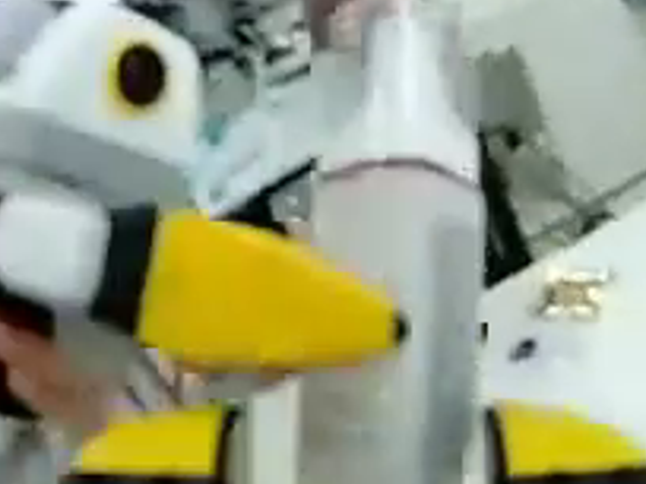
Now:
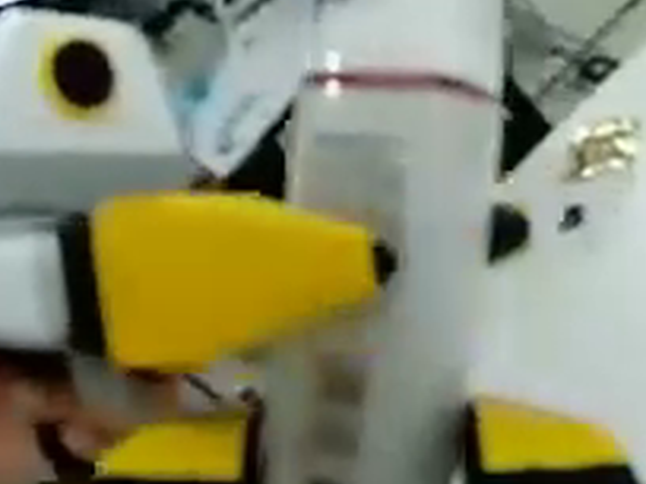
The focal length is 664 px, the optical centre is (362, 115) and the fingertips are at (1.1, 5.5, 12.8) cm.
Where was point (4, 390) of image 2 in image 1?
out of view
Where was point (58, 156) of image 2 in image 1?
[102, 142]
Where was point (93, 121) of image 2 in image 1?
[138, 122]
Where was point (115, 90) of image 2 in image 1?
[163, 102]
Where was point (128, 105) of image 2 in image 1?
[171, 120]
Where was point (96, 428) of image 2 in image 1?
[44, 379]
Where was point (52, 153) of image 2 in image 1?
[97, 137]
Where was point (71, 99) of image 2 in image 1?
[125, 96]
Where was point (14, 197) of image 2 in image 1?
[54, 164]
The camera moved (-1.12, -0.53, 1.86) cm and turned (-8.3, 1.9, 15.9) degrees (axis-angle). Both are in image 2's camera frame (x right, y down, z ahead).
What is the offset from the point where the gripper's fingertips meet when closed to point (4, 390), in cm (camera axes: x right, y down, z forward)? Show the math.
Match in image 1: out of view, so can't triangulate
Estimated depth ≈ 15.8 cm
Right of the camera ≈ -10.2 cm
Down from the camera ≈ 7.9 cm
From the fingertips = (right, down, depth) − fingertips = (-10.2, 7.9, 15.8) − (1.1, 5.5, 12.8) = (-11.3, 2.4, 3.0) cm
Between the fingers? no
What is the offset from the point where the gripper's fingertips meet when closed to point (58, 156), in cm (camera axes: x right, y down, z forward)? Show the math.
Match in image 1: (102, 142)
Lens distortion: too large to triangulate
Estimated depth ≈ 17.2 cm
Right of the camera ≈ -8.5 cm
Down from the camera ≈ 1.1 cm
From the fingertips = (right, down, depth) − fingertips = (-8.5, 1.1, 17.2) − (1.1, 5.5, 12.8) = (-9.6, -4.4, 4.4) cm
Between the fingers? no
